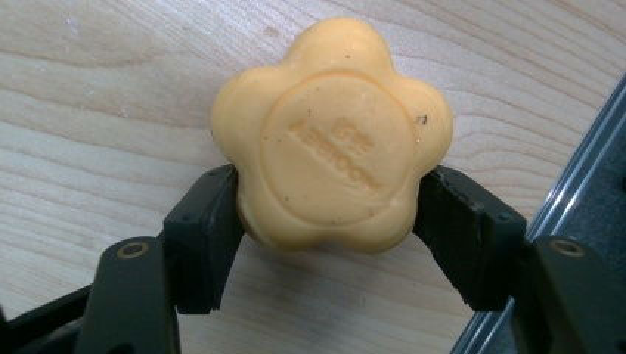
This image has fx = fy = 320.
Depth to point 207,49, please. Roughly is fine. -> About 10 cm from the camera.
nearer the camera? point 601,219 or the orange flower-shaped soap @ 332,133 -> It looks like the orange flower-shaped soap @ 332,133 is nearer.
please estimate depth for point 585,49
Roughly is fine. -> It's roughly 11 cm from the lens.
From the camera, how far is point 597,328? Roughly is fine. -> Looks like 5 cm.
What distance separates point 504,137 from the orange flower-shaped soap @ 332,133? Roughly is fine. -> Looks like 8 cm.
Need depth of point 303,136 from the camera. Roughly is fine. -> 7 cm or so.
